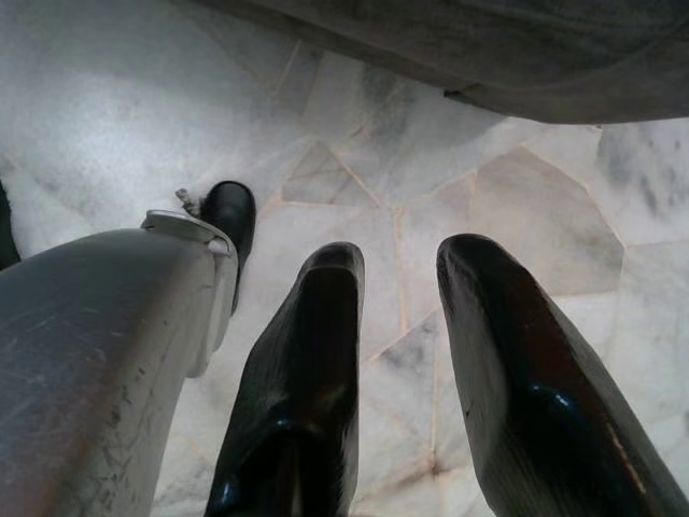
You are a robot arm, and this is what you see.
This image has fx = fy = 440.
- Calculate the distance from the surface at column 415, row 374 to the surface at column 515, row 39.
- Around 0.546 m, point to point.
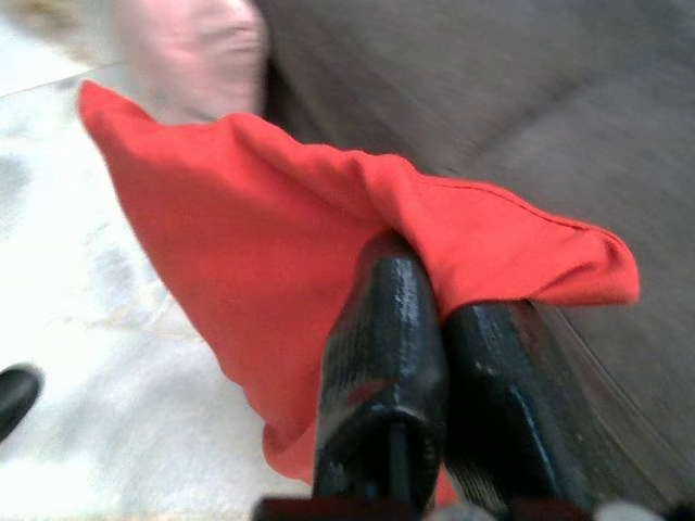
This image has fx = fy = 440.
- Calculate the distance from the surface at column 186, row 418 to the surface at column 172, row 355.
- Around 0.100 m, point to point.
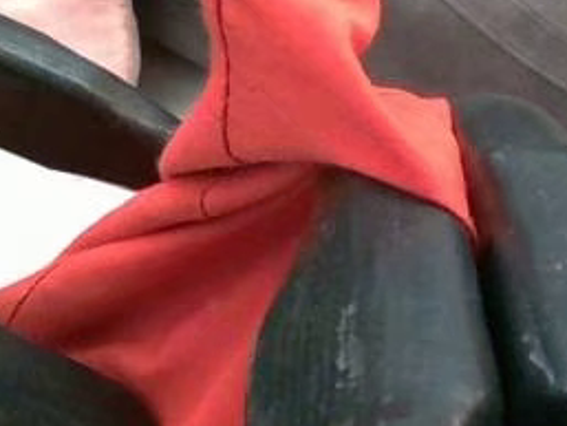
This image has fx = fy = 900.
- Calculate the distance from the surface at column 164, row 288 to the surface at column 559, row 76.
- Around 0.650 m, point to point.
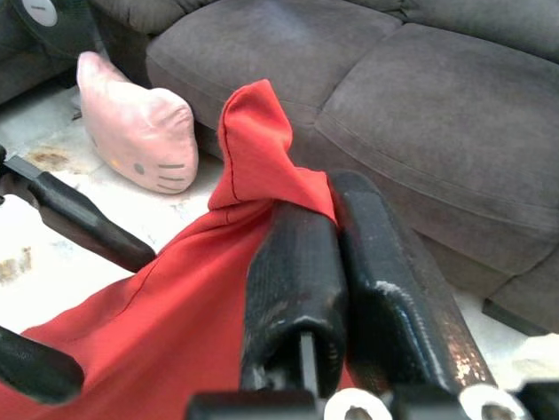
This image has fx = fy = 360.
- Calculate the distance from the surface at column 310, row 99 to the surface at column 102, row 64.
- Around 0.641 m, point to point.
